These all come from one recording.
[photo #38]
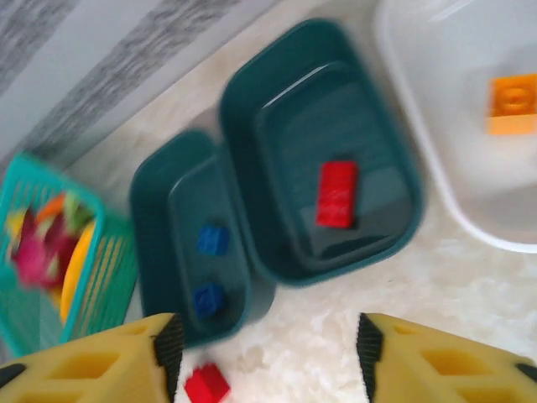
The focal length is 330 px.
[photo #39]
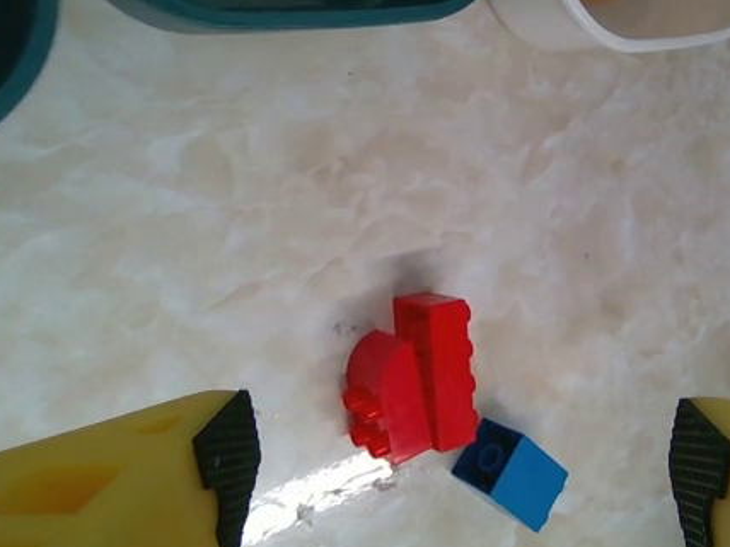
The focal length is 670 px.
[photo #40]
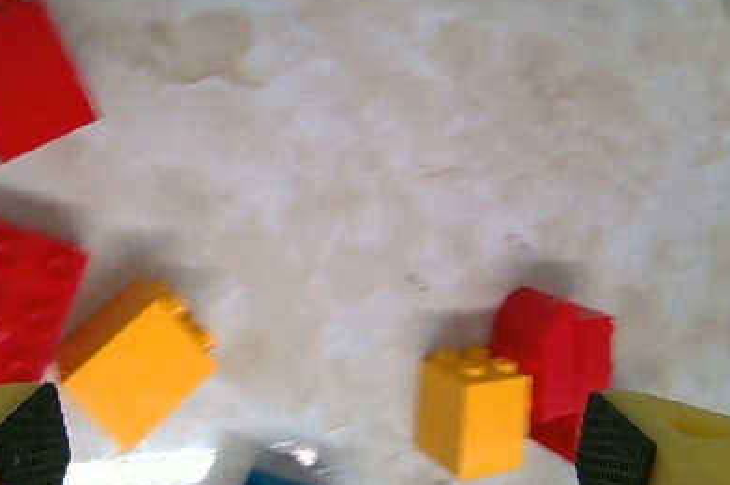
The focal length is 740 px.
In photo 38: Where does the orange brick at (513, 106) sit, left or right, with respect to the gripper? Right.
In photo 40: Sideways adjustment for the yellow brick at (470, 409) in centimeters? 5.6 cm right.
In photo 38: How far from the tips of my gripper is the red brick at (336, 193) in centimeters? 24.2 cm.
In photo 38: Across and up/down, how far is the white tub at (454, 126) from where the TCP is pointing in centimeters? 16.5 cm right, 0.9 cm up.
